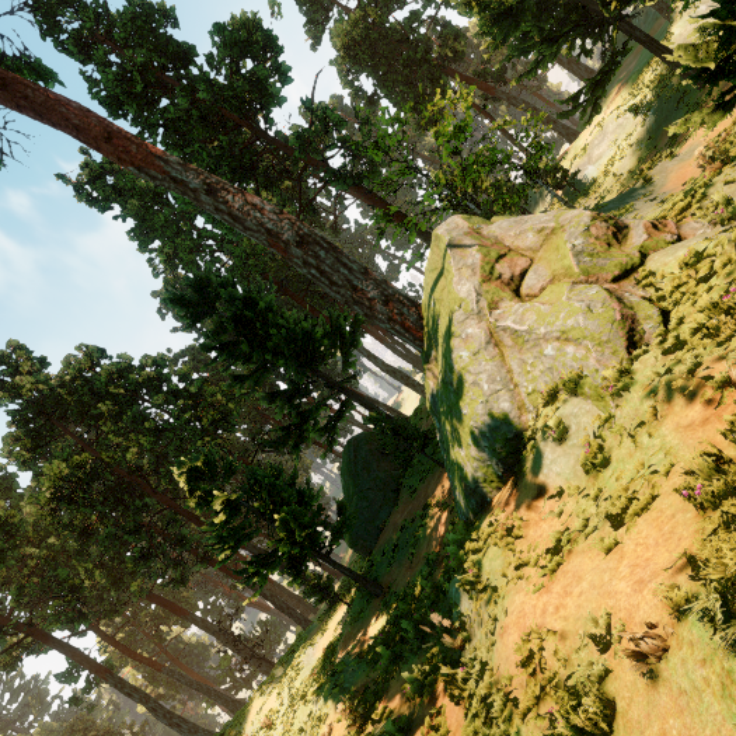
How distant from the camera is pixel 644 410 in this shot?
6.04 meters

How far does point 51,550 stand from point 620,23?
54267 mm

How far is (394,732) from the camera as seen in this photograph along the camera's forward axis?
323 inches

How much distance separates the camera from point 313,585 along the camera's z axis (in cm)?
2379

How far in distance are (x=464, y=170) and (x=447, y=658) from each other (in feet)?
65.5

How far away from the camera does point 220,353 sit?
2196cm

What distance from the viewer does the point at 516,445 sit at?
8.92 m

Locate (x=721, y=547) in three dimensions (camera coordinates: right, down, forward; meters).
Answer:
(3.05, 1.55, 3.59)

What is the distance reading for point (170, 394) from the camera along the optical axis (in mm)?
30276

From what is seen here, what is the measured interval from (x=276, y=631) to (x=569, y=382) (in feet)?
261

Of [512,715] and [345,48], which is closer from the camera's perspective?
[512,715]

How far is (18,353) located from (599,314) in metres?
38.4

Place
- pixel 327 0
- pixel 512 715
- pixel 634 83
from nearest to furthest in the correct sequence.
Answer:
pixel 512 715 < pixel 634 83 < pixel 327 0

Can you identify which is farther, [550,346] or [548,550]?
[550,346]

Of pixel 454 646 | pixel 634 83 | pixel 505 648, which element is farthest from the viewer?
pixel 634 83

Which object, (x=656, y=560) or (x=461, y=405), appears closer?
(x=656, y=560)

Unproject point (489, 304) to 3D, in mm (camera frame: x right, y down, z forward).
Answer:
(2798, -1402, 10121)

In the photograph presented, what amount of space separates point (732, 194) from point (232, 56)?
849 inches

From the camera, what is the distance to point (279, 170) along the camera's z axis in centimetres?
3053

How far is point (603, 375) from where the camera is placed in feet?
22.6

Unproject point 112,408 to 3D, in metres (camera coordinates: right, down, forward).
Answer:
(-15.51, 2.60, 28.47)

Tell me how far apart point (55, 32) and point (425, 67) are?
91.9ft

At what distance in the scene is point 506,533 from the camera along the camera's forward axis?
754 centimetres
